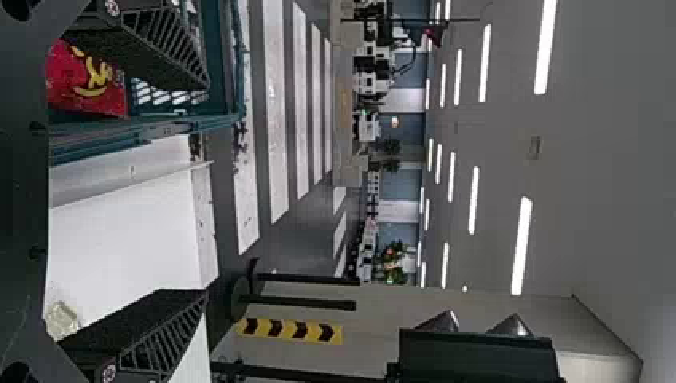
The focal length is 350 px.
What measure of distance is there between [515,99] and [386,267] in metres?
7.022

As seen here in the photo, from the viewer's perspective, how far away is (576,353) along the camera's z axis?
2193mm

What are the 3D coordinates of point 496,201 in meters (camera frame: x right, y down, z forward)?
(2.320, 0.175, 5.049)

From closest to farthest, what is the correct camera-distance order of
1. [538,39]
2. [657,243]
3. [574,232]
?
[657,243]
[574,232]
[538,39]

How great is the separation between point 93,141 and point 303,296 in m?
2.984

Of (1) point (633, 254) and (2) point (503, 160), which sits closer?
(1) point (633, 254)

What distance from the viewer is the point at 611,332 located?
2.405 m

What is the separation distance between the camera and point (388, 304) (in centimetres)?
280.8

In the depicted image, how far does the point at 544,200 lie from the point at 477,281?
8.830ft

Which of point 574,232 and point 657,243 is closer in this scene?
point 657,243

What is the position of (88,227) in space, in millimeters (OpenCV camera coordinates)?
(-290, 44, 399)

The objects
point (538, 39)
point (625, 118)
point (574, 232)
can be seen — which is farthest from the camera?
point (538, 39)

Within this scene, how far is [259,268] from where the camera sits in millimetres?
2933

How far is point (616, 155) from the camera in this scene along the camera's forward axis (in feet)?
8.029

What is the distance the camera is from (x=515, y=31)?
14.735 feet

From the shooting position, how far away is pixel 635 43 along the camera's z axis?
2310 millimetres

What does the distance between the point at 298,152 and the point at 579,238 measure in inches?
115.13

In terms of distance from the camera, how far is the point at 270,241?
3267 millimetres

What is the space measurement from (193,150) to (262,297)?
1.167 metres

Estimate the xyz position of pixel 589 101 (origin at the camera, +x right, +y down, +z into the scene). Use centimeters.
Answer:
(205.3, -72.6, 280.3)

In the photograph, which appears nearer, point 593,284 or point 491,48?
point 593,284

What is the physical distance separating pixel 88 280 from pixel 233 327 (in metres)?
2.337

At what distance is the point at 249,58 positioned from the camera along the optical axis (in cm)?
263.9
